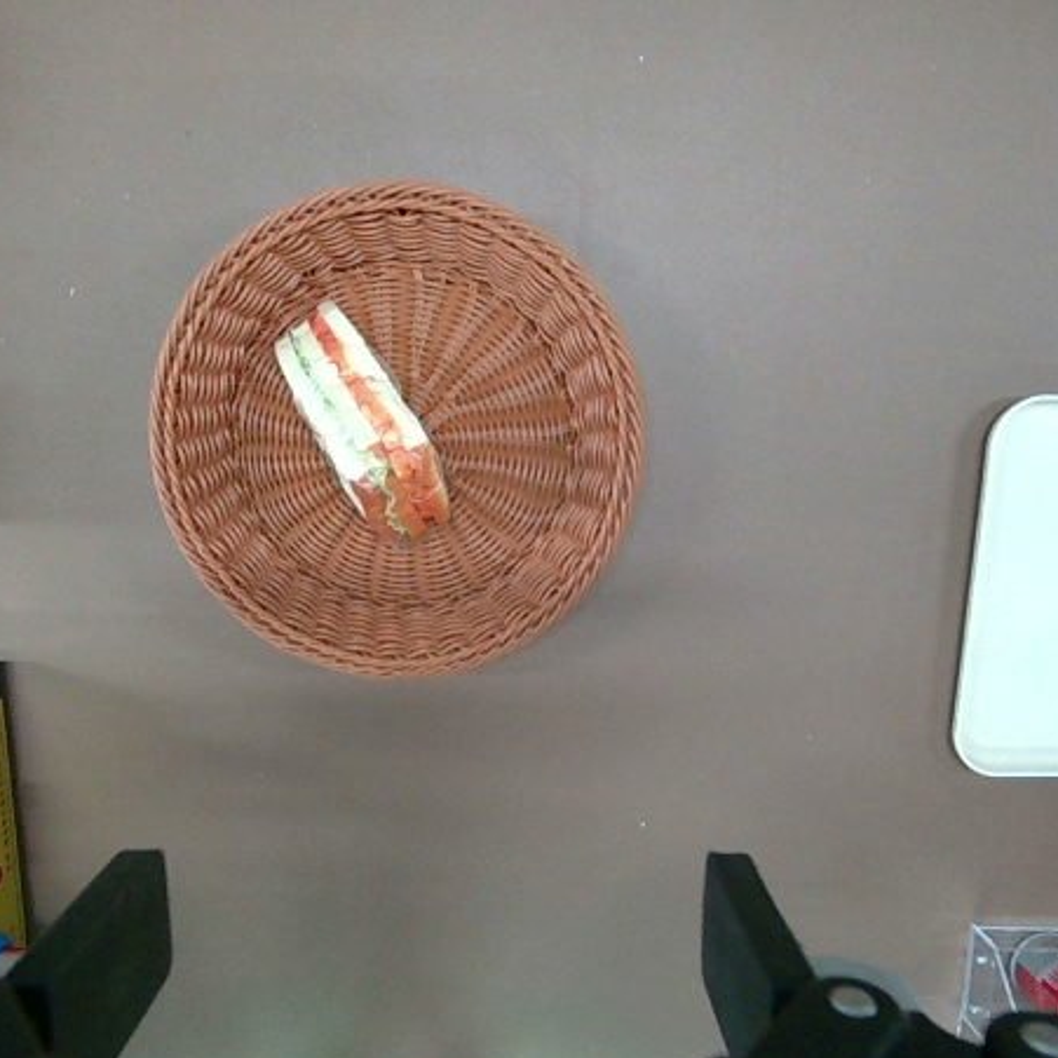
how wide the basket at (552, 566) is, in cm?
Probably around 29.3 centimetres.

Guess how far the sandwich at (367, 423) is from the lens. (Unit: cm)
It's about 49.0 centimetres away.

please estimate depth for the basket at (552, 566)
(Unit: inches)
22.9 inches.

